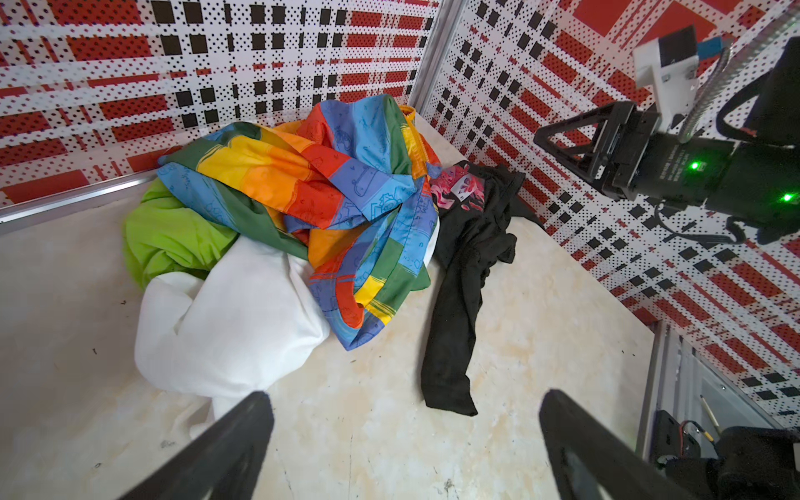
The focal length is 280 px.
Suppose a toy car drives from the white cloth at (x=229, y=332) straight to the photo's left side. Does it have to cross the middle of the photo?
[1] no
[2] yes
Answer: 1
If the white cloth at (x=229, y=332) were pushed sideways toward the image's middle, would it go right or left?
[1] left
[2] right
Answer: 2
